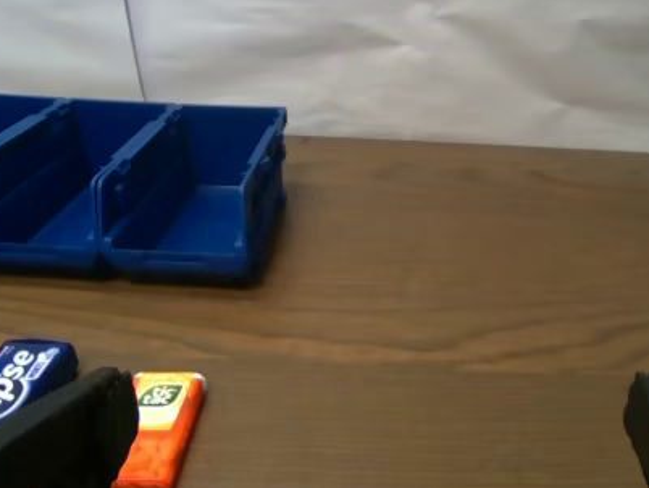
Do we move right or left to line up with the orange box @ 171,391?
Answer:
Hmm, left.
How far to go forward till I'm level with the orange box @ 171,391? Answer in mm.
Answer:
Around 127 millimetres to go.
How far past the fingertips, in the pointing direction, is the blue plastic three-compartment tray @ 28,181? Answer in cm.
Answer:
29.8 centimetres more.
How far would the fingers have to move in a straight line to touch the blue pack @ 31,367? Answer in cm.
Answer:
I'd put it at 26.6 centimetres.
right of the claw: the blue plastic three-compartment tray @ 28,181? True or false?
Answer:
false
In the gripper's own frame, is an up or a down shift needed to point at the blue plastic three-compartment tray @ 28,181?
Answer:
It's down.
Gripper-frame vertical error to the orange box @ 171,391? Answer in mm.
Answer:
The gripper should go 144 millimetres down.
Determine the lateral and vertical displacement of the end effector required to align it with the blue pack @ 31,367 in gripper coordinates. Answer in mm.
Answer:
You'd move 192 millimetres left and 132 millimetres down.
